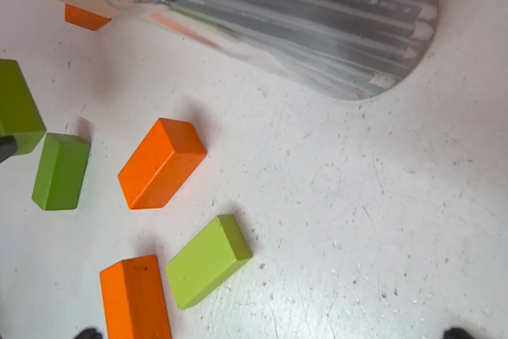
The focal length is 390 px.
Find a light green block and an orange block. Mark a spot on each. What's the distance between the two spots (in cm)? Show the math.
Light green block: at (215, 253), depth ≈ 24.0 cm
Orange block: at (169, 154), depth ≈ 25.4 cm
Difference across the image ≈ 6.5 cm
Depth difference = 25.4 - 24.0 = 1.4 cm
Total distance = √(difference across the image² + depth difference²) = √(6.5² + 1.4²) = 6.6 cm
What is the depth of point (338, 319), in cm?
20.5
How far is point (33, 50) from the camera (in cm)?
45.8
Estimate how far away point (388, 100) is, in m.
0.203
